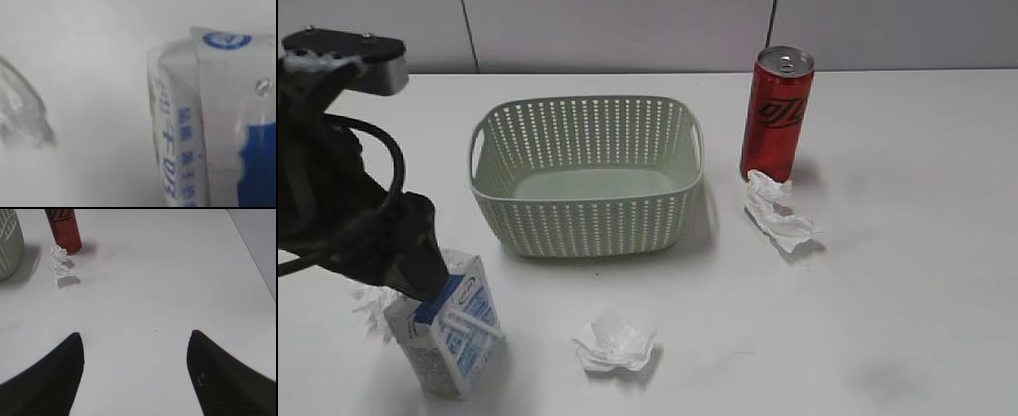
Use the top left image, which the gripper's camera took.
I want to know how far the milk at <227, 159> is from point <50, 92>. 4.9 in
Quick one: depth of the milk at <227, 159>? 5.8 in
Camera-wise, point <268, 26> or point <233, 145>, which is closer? point <233, 145>
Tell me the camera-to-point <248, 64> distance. 5.6 in
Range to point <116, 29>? 9.8 in
